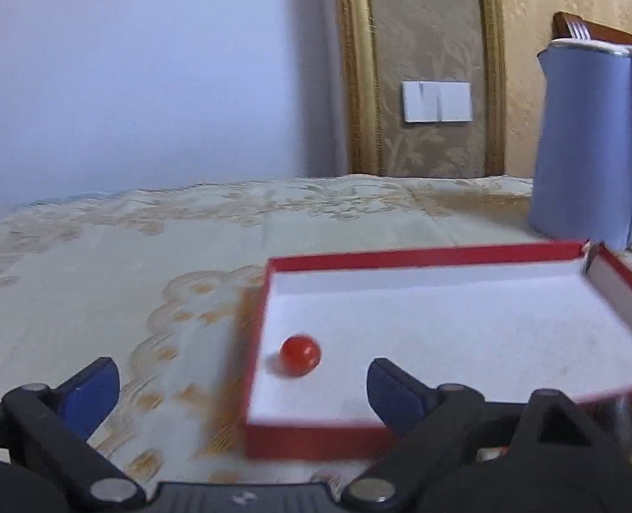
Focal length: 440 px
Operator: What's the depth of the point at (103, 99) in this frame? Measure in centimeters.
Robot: I'd say 84.4 centimeters.
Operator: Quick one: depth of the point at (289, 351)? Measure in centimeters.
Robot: 27.3 centimeters.
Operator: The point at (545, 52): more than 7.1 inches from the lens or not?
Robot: Yes.
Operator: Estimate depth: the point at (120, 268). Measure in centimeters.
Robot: 43.7 centimeters.
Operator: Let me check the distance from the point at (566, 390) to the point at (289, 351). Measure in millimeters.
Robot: My estimate is 190 millimeters.
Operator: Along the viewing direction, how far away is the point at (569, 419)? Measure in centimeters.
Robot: It's about 7.9 centimeters away.
